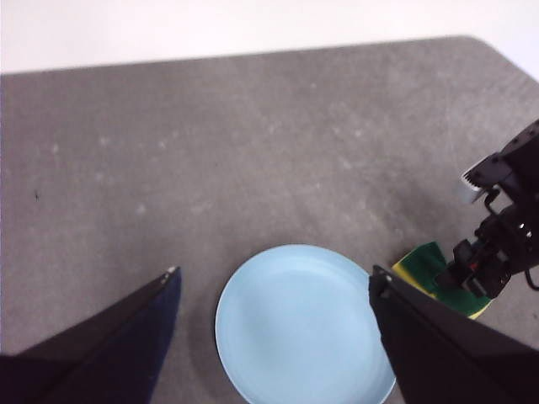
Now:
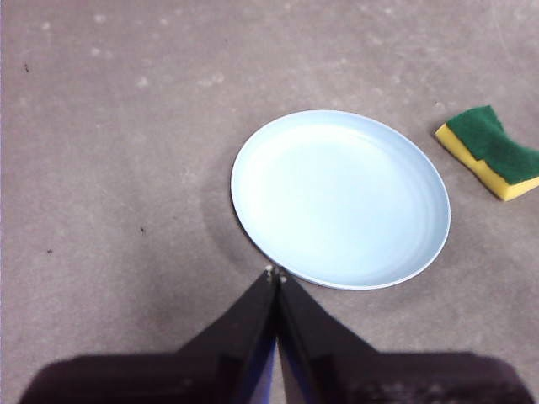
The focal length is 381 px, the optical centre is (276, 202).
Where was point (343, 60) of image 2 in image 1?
[317, 185]
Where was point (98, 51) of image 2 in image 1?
[101, 177]
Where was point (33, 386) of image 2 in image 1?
on the gripper
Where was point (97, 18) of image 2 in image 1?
[102, 141]
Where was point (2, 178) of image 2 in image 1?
[12, 311]
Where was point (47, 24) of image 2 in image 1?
[56, 147]
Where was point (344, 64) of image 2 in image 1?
[318, 189]
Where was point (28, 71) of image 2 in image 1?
[37, 198]
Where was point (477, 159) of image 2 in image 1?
[427, 292]
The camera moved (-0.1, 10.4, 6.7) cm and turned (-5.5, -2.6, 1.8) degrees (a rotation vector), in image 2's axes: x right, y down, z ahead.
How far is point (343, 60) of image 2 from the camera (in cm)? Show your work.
Same point in image 1: (317, 185)
Lens distortion: small
With the camera's turn undone = (317, 185) rotated by (5.5, 2.6, -1.8) degrees = (334, 146)
Parallax in y = 146 - 60 = 86 px
Pixels from centre = 146 - 202 = -56 px
Depth = (focal length × move down - pixels from centre × move ahead) / parallax = (381 × 10.4 - (-56) × 6.7) / 86 = (3962.4 - (-375.2)) / 86 = 4337.6 / 86 = 50.4 cm
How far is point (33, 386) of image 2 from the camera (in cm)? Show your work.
Same point in image 1: it moves with the camera, so can't triangulate
Estimated depth ≈ 5.3 cm
